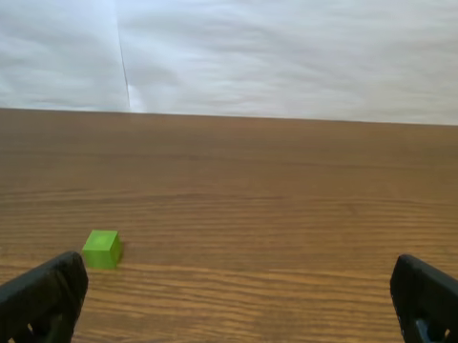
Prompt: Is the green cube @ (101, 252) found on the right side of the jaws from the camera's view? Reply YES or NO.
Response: NO.

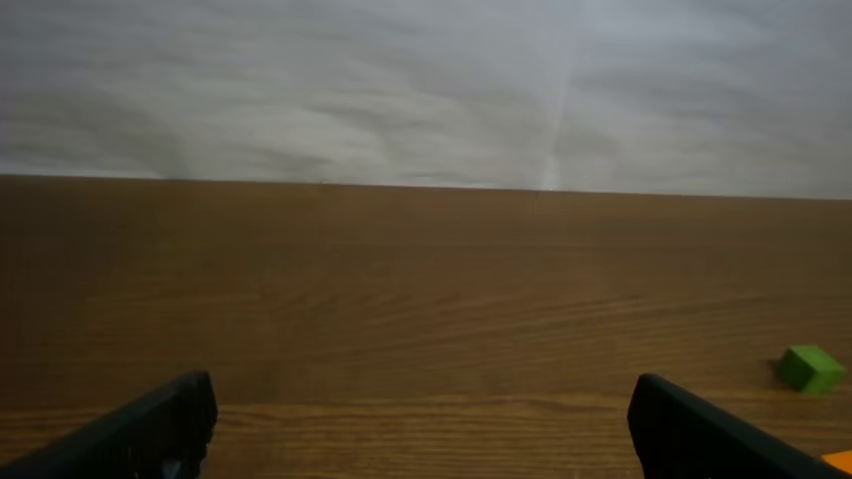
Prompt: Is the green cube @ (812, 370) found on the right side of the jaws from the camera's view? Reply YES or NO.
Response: YES.

